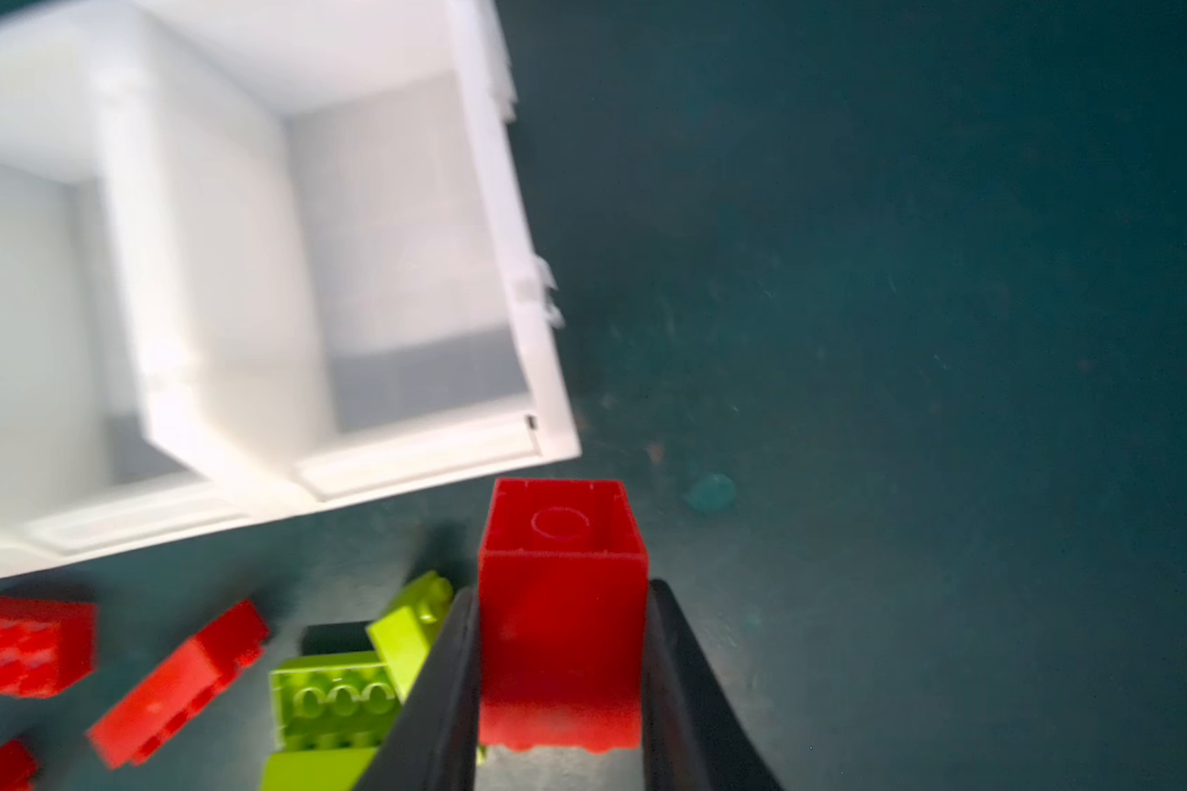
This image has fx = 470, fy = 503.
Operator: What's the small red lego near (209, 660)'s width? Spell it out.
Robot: three centimetres
